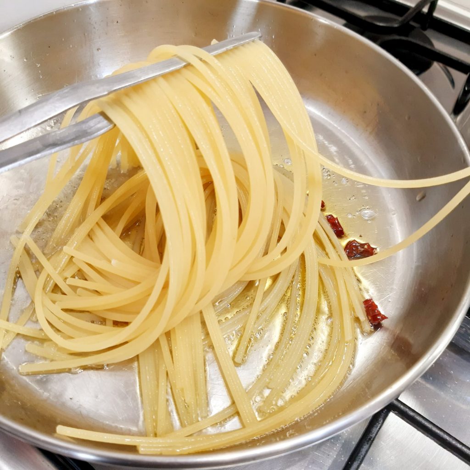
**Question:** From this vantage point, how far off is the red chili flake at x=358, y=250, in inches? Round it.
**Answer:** 11 inches

